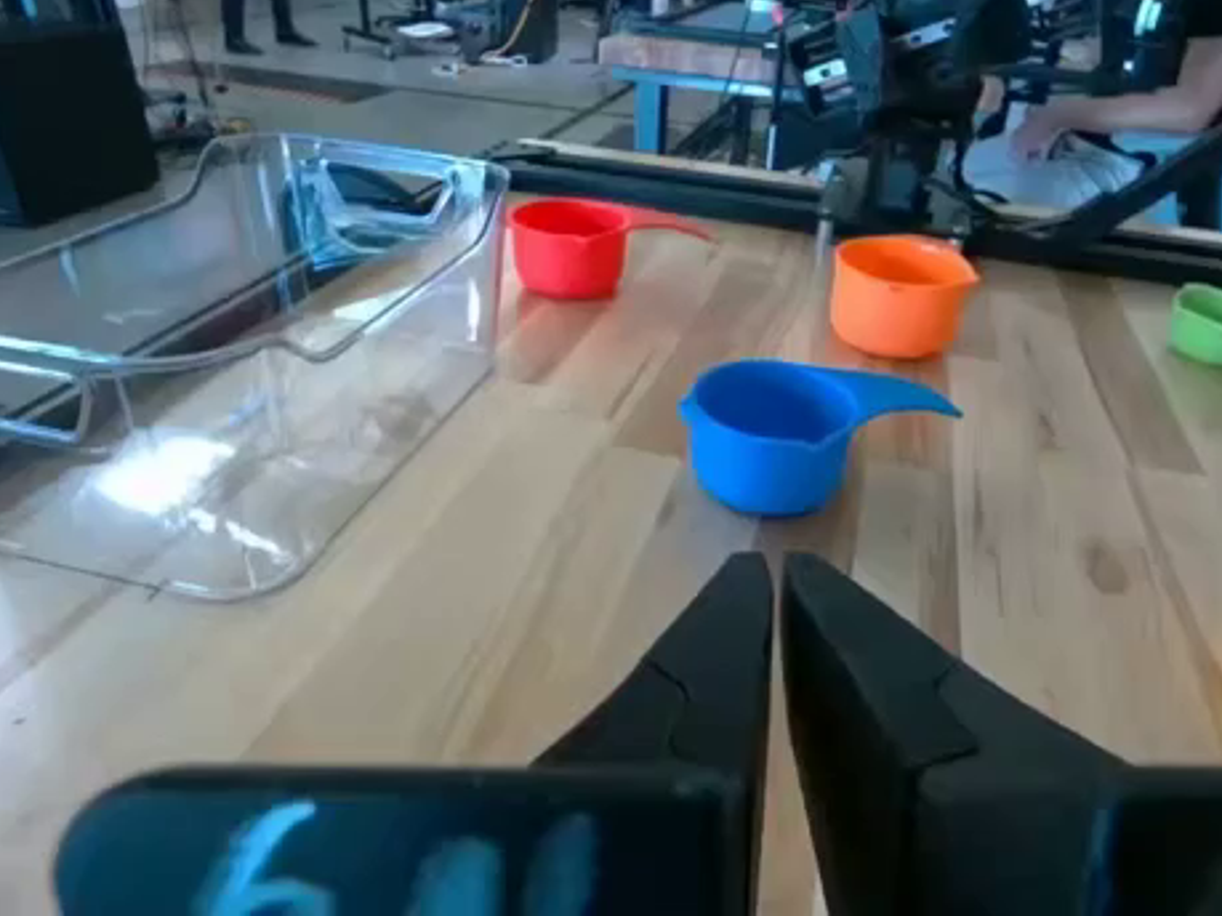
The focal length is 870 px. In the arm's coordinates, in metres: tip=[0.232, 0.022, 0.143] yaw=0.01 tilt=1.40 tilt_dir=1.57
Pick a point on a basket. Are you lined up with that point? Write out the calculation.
Basket: at (179, 379)
Where the gripper would land if lowered straight down: below the picture
Gap right in the picture ≈ -0.174 m
Gap up in the picture ≈ 0.161 m
Picture right, in the arm's axes = (cos(yaw), sin(yaw)) = (cos(0.01), sin(0.01)) = (1.000, 0.010)
Picture up, in the arm's axes = (-sin(yaw), cos(yaw)) = (-0.010, 1.000)
Move = gap right × picture right + gap up × picture up = -0.174 × (1.000, 0.010) + 0.161 × (-0.010, 1.000) = (-0.176, 0.159) m
Target = tip + move = (0.232, 0.022) + (-0.176, 0.159) = (0.056, 0.181) m
Length of the move = √((-0.176)² + 0.159²) = 0.237 m
Lined up (within 0.02 m)? 0.237 ≥ 0.02, so no
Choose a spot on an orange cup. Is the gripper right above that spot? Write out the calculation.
Orange cup: at (877, 320)
Where the gripper would land if lowered straight down: below the picture
Gap right in the picture ≈ 0.098 m
Gap up in the picture ≈ 0.396 m
Picture right, in the arm's axes = (cos(yaw), sin(yaw)) = (cos(0.01), sin(0.01)) = (1.000, 0.010)
Picture up, in the arm's axes = (-sin(yaw), cos(yaw)) = (-0.010, 1.000)
Move = gap right × picture right + gap up × picture up = 0.098 × (1.000, 0.010) + 0.396 × (-0.010, 1.000) = (0.094, 0.397) m
Target = tip + move = (0.232, 0.022) + (0.094, 0.397) = (0.326, 0.419) m
Length of the move = √(0.094² + 0.397²) = 0.408 m
Lined up (within 0.02 m)? 0.408 ≥ 0.02, so no
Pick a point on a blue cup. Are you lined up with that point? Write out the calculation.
Blue cup: at (770, 411)
Where the gripper would land if lowered straight down: below the picture
Gap right in the picture ≈ 0.029 m
Gap up in the picture ≈ 0.289 m
Picture right, in the arm's axes = (cos(yaw), sin(yaw)) = (cos(0.01), sin(0.01)) = (1.000, 0.010)
Picture up, in the arm's axes = (-sin(yaw), cos(yaw)) = (-0.010, 1.000)
Move = gap right × picture right + gap up × picture up = 0.029 × (1.000, 0.010) + 0.289 × (-0.010, 1.000) = (0.026, 0.289) m
Target = tip + move = (0.232, 0.022) + (0.026, 0.289) = (0.258, 0.311) m
Length of the move = √(0.026² + 0.289²) = 0.290 m
Lined up (within 0.02 m)? 0.290 ≥ 0.02, so no
